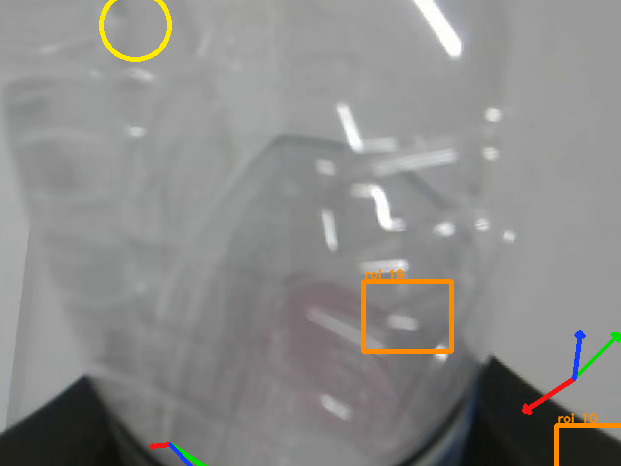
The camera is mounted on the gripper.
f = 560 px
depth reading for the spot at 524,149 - 15.0 in
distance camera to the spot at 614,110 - 14.1 in
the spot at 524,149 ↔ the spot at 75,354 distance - 15.0 in
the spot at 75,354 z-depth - 18.3 in
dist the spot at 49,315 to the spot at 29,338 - 1.0 in
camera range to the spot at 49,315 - 18.4 in
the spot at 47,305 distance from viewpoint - 18.4 in
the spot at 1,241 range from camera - 17.6 in
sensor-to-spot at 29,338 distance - 18.4 in
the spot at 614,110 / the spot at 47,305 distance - 17.6 in
